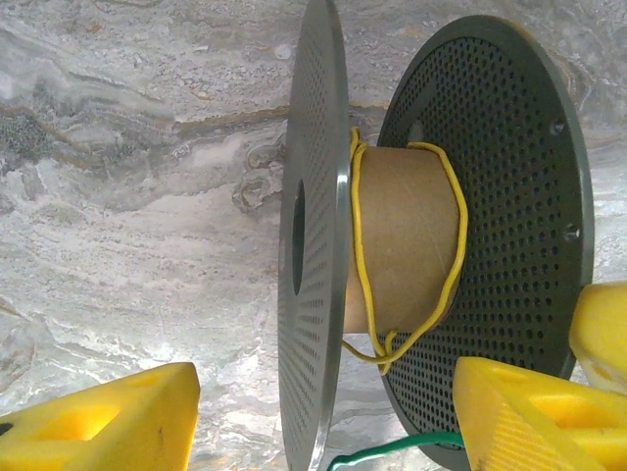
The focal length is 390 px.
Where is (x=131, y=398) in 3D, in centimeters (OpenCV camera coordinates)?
(-3.6, 3.1, 7.2)

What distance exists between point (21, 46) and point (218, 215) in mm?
159

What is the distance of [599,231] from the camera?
0.323 metres

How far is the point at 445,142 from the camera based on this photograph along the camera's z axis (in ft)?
0.548

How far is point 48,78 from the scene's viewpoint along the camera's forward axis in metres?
0.243

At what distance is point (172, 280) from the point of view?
0.278m

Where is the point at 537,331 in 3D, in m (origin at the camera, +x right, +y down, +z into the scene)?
(0.068, 0.029, 0.118)

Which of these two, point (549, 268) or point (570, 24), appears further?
point (570, 24)

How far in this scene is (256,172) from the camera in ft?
0.895

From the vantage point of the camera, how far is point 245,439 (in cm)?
30.9

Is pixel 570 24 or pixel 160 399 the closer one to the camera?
pixel 160 399

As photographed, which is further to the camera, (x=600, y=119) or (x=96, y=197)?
(x=600, y=119)

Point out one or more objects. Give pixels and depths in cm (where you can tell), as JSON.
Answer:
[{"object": "yellow cable", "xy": [361, 265]}, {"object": "spool", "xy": [508, 147], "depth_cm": 13.0}]

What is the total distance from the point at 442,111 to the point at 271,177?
13.9 cm

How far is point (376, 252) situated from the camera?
0.482 feet

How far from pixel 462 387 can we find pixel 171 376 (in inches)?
2.59

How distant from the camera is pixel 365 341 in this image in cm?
30.8

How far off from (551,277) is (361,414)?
0.821 feet
